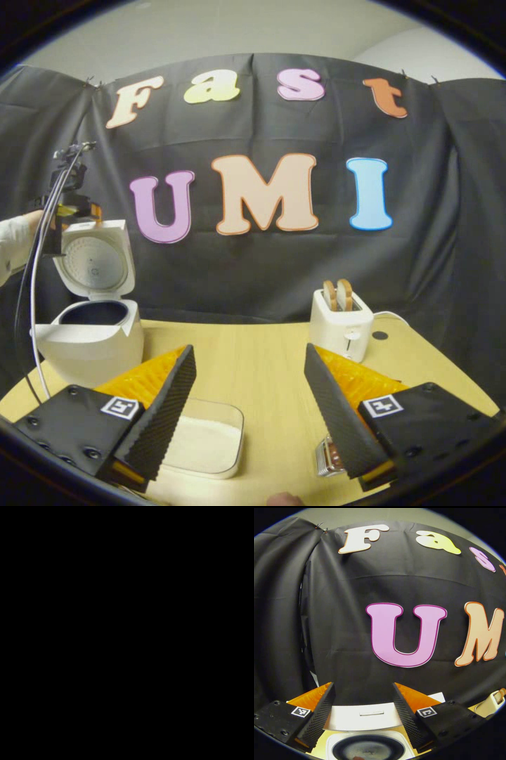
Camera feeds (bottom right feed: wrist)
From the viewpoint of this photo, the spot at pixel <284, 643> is 34.6 centimeters away.
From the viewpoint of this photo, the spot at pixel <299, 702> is 6.8 centimeters away.
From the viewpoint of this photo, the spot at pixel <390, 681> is 50.1 centimeters away.
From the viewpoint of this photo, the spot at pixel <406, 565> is 40.1 centimeters away.
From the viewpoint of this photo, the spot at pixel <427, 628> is 42.9 centimeters away.
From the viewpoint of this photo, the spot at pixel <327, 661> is 49.8 centimeters away.
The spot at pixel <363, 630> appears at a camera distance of 49.9 centimeters.
